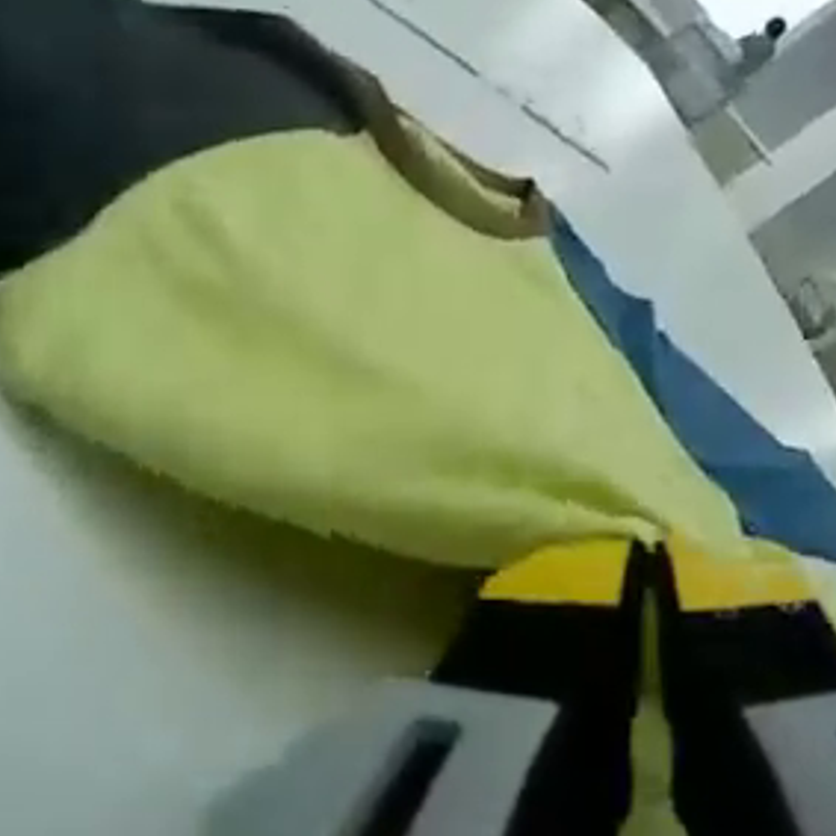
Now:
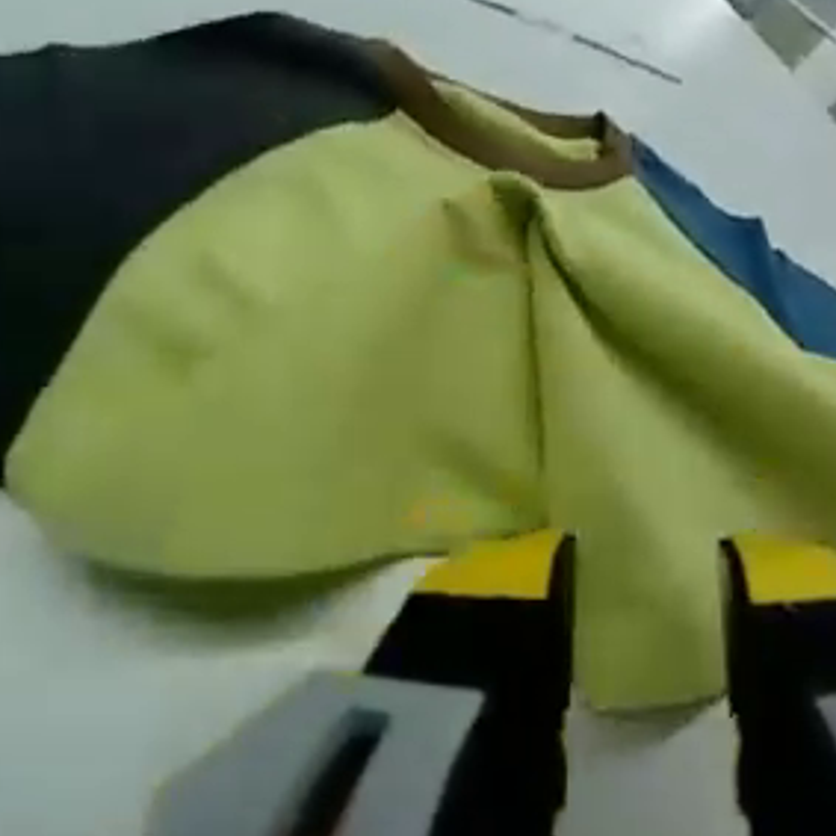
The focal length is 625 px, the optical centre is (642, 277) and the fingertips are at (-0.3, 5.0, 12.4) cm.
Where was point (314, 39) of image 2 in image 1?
[314, 53]
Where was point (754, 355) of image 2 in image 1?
[621, 419]
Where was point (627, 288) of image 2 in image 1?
[521, 332]
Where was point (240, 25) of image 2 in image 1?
[260, 21]
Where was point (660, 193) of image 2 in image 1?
[565, 257]
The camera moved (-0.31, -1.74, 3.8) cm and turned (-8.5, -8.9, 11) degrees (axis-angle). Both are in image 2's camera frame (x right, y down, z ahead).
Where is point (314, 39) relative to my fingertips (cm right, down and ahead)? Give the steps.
In image 1: (314, 53)
Lens distortion: too large to triangulate
Estimated depth ≈ 19.7 cm
Right of the camera ≈ -12.2 cm
Down from the camera ≈ -8.8 cm
From the fingertips = (right, down, depth) − fingertips = (-12.2, -8.8, 19.7) − (-0.3, 5.0, 12.4) = (-11.9, -13.8, 7.3) cm
If I closed now, would that point be between the fingertips? no
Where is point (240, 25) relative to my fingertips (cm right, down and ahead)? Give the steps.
In image 1: (260, 21)
Lens distortion: too large to triangulate
Estimated depth ≈ 17.9 cm
Right of the camera ≈ -14.6 cm
Down from the camera ≈ -9.2 cm
From the fingertips = (right, down, depth) − fingertips = (-14.6, -9.2, 17.9) − (-0.3, 5.0, 12.4) = (-14.3, -14.2, 5.5) cm
If I closed now, would that point be between the fingertips? no
